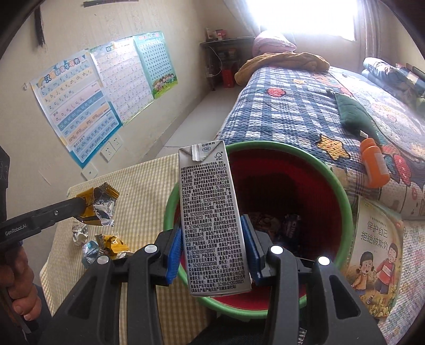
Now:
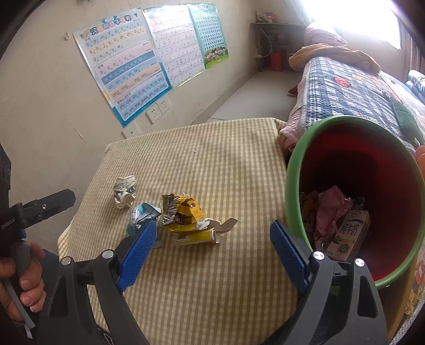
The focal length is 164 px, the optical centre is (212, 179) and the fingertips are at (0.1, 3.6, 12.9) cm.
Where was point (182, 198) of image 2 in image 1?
[107, 237]
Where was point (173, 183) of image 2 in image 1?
[111, 222]
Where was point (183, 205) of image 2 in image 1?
[108, 241]
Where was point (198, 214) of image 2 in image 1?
[120, 247]
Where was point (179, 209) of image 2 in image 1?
[107, 244]
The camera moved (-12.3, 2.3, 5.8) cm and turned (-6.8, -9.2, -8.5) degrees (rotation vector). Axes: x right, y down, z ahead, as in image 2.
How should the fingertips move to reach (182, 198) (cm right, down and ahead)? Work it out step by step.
In image 1: (107, 237)
Lens distortion: too large to triangulate
Depth by eye ≈ 22.4 cm
Right of the camera = (x - centre x) * depth / focal length = (182 - 212) * 22.4 / 164 = -4.1 cm
Down from the camera = (y - centre y) * depth / focal length = (198 - 179) * 22.4 / 164 = 2.6 cm
From the fingertips = (right, down, depth) - fingertips = (-4.1, 2.6, 22.4) - (0.1, 3.6, 12.9) = (-4.2, -1.0, 9.5) cm
Would the fingertips close on that exact spot? no
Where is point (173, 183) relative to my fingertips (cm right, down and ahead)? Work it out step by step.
In image 1: (111, 222)
Lens distortion: too large to triangulate
Depth by eye ≈ 33.2 cm
Right of the camera ≈ -8.2 cm
Down from the camera ≈ 0.9 cm
From the fingertips = (right, down, depth) - fingertips = (-8.2, 0.9, 33.2) - (0.1, 3.6, 12.9) = (-8.3, -2.7, 20.3) cm
Would the fingertips close on that exact spot? no
